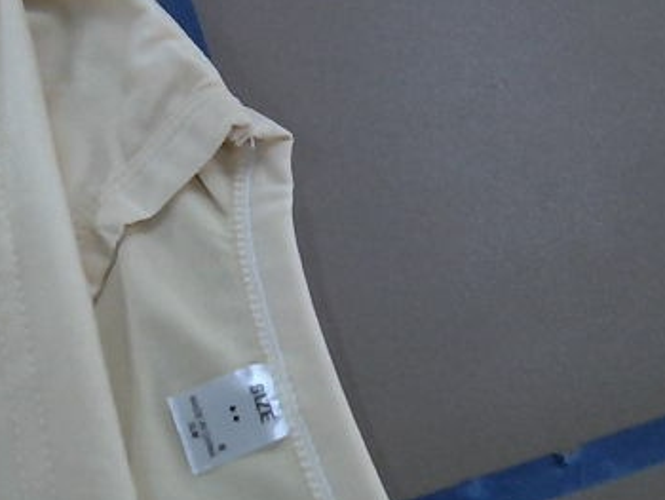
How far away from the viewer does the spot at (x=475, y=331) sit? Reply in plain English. The camera is 220 millimeters from the spot at (x=475, y=331).
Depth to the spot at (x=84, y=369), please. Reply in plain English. The camera is 213 millimeters from the spot at (x=84, y=369).
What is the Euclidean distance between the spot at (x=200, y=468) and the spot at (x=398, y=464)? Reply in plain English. Approximately 47 millimeters.
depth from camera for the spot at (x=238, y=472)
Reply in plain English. Close to 205 millimeters.
